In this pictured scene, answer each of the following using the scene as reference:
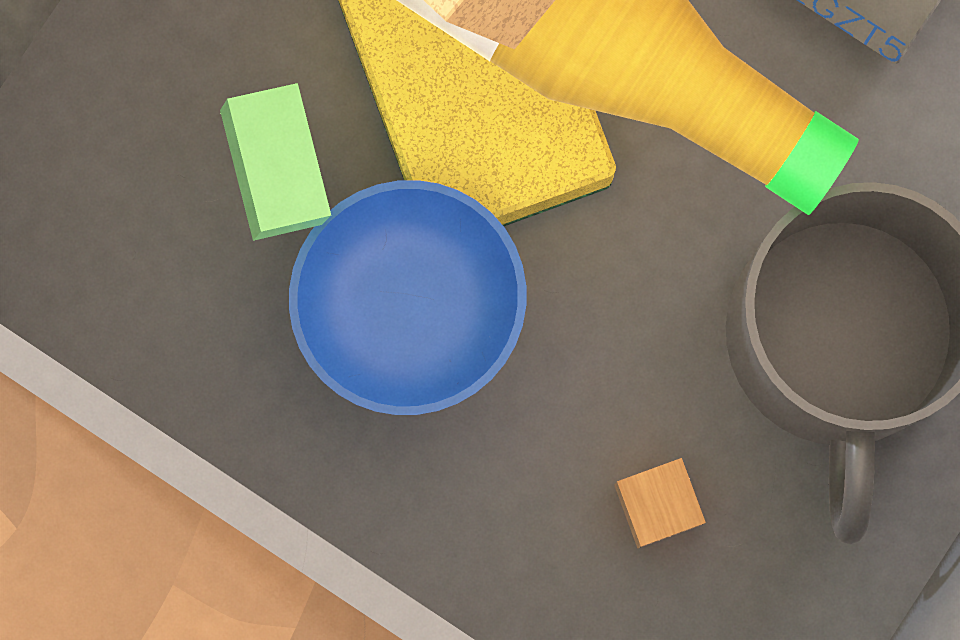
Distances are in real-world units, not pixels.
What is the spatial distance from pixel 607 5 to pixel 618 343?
0.17 m

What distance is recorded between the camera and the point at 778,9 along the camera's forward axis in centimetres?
116.7

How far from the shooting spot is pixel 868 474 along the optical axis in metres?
1.07

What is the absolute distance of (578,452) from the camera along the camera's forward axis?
1.15 meters

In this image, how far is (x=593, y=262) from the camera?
45.57 inches

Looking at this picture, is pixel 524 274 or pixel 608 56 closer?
pixel 608 56

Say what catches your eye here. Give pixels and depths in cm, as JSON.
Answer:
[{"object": "block", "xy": [659, 503], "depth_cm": 112.4}, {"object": "mug", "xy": [851, 329], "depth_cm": 115.1}]

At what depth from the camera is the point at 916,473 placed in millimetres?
1150

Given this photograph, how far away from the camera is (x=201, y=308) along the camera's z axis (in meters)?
1.16

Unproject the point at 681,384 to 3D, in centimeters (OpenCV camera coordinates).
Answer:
(7.2, 2.3, 115.3)

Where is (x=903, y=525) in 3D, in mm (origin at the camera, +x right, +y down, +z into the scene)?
(152, 74, 1148)

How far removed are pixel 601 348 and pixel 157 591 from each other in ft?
0.60

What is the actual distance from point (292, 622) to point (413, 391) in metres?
0.10

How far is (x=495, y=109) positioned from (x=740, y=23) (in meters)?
0.10

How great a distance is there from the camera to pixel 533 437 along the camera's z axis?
115.1 cm

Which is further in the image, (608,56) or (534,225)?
(534,225)

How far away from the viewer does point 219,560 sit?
3.780 ft
